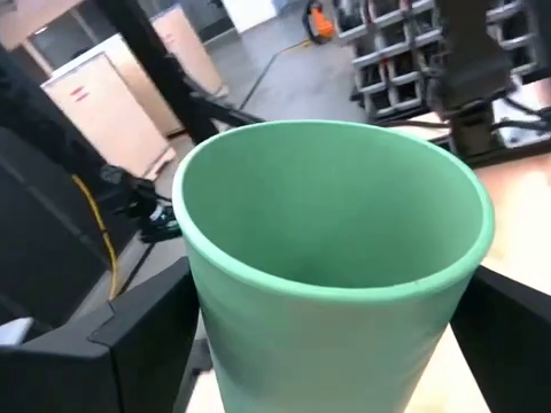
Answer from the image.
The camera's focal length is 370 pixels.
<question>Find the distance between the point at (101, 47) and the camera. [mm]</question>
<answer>3333</answer>
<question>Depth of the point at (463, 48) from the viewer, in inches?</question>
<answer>15.6</answer>
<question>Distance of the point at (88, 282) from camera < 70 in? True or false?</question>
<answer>false</answer>
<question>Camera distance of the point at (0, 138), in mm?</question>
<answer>2107</answer>
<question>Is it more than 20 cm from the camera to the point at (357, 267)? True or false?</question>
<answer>false</answer>
